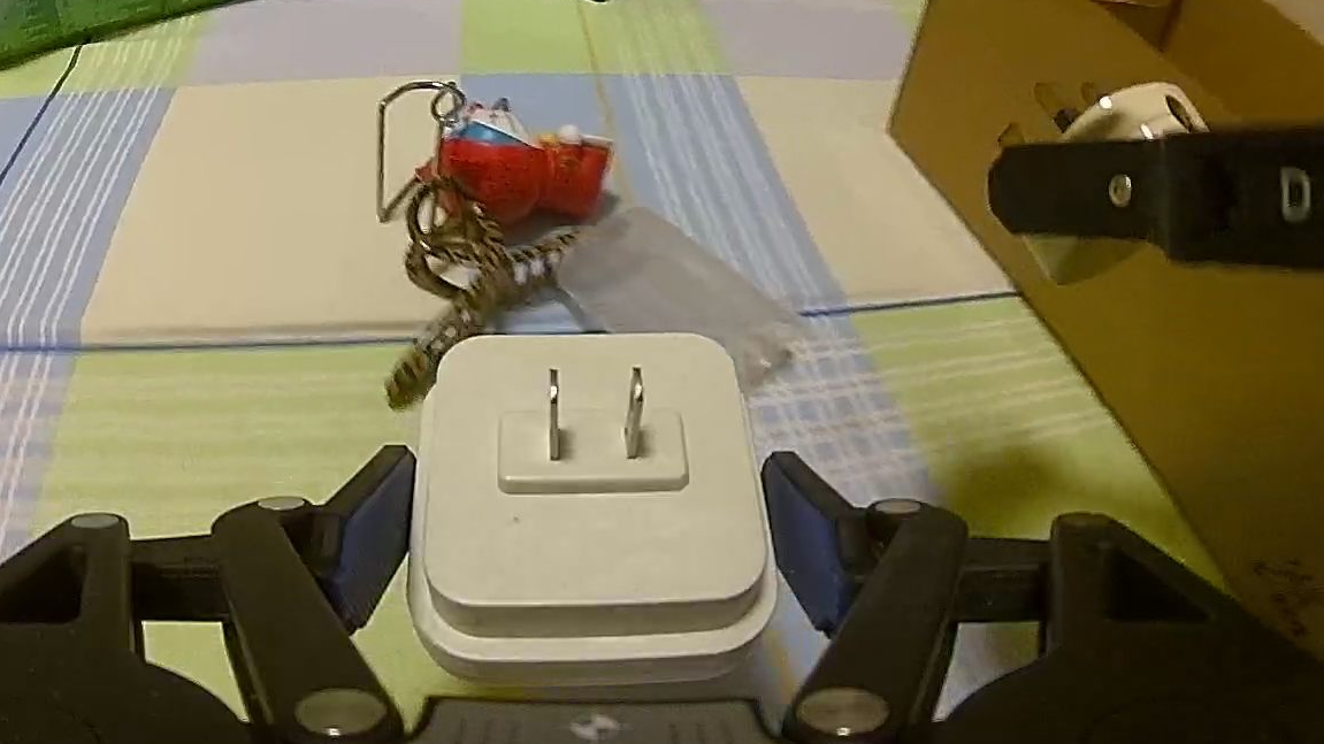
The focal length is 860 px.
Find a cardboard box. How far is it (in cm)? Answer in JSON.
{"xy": [1315, 416], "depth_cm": 20.1}
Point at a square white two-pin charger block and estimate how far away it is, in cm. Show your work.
Position in the image: (587, 535)
Endpoints: (413, 512), (764, 509)
Size in pixels = √((764 − 413)² + (512 − 509)²) = 351 px
Physical size ≈ 5.4 cm
Depth = focal length × physical size / size in pixels = 860 × 5.4 / 351 = 13.2 cm
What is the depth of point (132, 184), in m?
0.335
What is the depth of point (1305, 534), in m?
0.203
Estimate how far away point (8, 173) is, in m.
0.329
